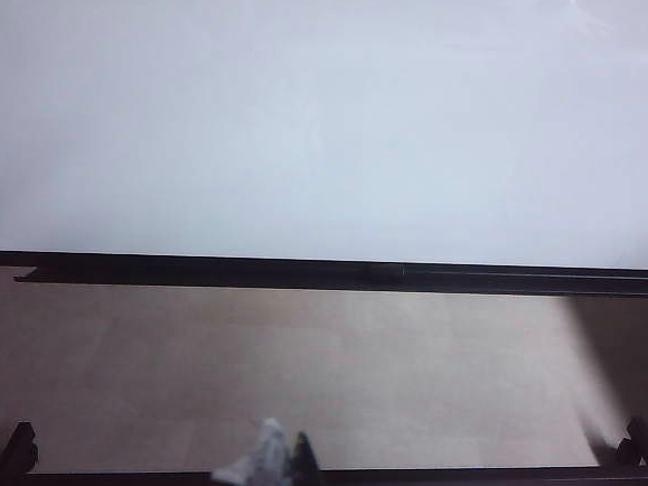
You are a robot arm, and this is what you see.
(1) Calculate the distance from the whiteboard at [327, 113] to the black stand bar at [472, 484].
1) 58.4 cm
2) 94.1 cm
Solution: 1)
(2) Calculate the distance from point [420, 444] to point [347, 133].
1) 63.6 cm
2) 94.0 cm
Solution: 2)
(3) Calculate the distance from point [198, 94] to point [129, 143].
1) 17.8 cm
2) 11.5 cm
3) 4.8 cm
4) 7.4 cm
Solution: 4)
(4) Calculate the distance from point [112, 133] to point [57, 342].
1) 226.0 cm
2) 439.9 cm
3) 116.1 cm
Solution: 3)
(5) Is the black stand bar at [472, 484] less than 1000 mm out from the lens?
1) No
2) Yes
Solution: 2)
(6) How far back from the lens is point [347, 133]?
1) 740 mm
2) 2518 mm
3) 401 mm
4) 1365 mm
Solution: 3)
